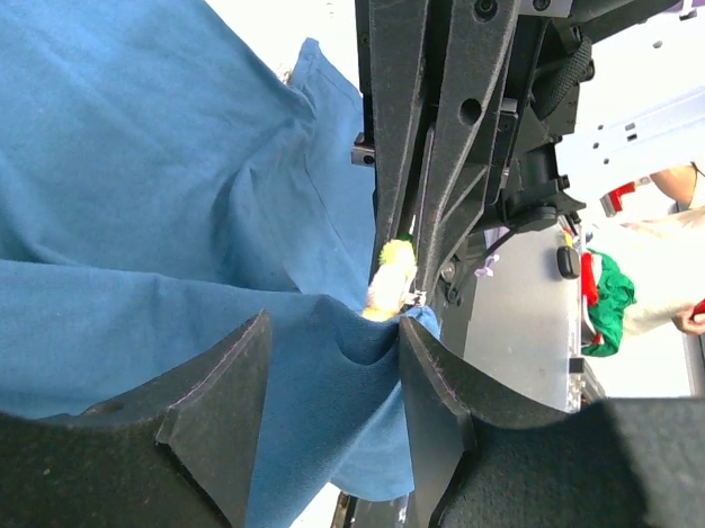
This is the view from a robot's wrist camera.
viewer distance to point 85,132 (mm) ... 232
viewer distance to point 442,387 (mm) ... 85
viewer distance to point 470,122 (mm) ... 161
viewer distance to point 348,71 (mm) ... 434
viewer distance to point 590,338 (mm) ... 1106
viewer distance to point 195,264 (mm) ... 266
